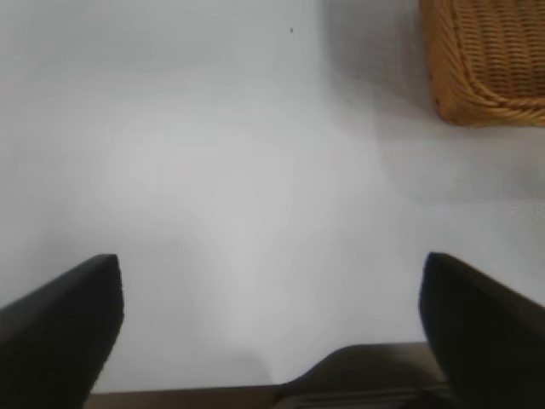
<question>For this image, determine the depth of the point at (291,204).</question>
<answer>33.9 centimetres.</answer>
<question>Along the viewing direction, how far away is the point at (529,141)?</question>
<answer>36.9 centimetres.</answer>
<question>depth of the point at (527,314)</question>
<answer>8.5 centimetres.</answer>
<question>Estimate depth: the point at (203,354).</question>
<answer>30.0 centimetres.</answer>
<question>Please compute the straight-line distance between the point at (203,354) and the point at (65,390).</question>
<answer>21.6 centimetres.</answer>
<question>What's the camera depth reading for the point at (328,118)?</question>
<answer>36.6 centimetres.</answer>
